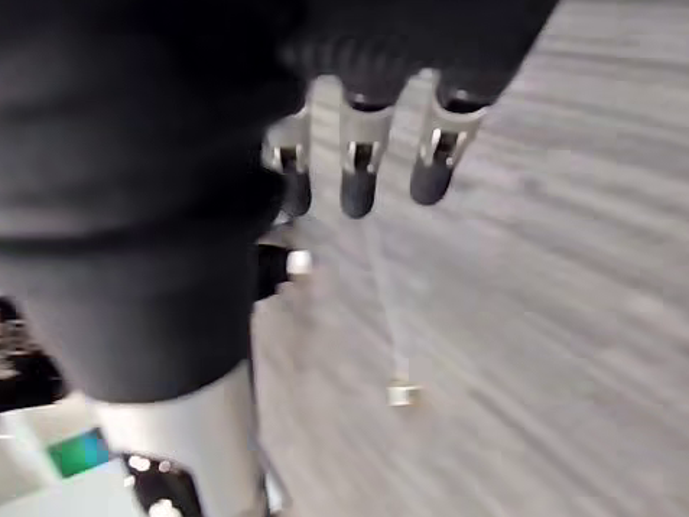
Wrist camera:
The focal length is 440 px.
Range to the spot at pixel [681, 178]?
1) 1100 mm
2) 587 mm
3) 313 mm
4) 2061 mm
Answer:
2
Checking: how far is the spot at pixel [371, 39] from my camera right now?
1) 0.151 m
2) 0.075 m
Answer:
2
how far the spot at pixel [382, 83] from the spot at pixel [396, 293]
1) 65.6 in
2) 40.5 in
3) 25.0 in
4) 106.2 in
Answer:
2
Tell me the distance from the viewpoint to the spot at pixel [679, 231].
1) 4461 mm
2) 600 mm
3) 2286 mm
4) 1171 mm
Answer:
2
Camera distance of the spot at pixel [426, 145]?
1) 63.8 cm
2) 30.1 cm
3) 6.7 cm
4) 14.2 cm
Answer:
4
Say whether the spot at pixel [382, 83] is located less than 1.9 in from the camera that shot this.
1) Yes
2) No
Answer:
2
